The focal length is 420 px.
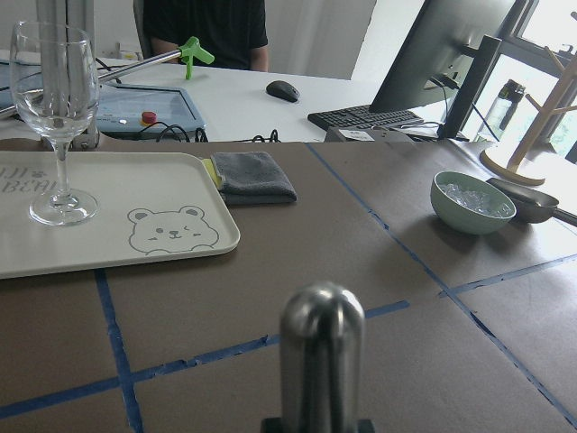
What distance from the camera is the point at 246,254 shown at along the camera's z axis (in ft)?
1.635

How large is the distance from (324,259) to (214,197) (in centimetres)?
17.1

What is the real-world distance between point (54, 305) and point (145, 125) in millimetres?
556

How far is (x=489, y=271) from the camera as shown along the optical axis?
59.6cm

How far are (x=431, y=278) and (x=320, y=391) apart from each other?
18.69 inches

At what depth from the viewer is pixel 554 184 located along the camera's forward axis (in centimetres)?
95.8

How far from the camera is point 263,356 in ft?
1.274

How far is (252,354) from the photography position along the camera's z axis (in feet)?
1.273

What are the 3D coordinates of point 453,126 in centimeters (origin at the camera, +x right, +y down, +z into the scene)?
(42.4, -23.7, 107.9)

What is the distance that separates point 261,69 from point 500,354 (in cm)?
152.0

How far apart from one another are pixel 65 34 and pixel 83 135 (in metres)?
0.195

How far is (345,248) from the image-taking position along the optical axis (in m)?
0.557

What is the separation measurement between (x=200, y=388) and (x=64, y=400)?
10.1 cm

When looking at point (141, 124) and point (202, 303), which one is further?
point (141, 124)

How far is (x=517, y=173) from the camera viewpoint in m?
0.920

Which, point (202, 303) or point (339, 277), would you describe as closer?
point (202, 303)

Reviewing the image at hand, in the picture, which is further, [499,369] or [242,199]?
[242,199]

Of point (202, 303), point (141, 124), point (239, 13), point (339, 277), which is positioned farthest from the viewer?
point (239, 13)

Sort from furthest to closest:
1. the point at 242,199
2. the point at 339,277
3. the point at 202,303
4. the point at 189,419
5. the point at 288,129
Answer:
the point at 288,129
the point at 242,199
the point at 339,277
the point at 202,303
the point at 189,419

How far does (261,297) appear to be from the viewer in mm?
449

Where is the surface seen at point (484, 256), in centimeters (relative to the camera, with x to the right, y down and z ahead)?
(29.3, 5.6, 62.7)

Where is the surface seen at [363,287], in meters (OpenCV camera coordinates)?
(0.090, 0.082, 0.502)

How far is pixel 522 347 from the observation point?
1.593 ft
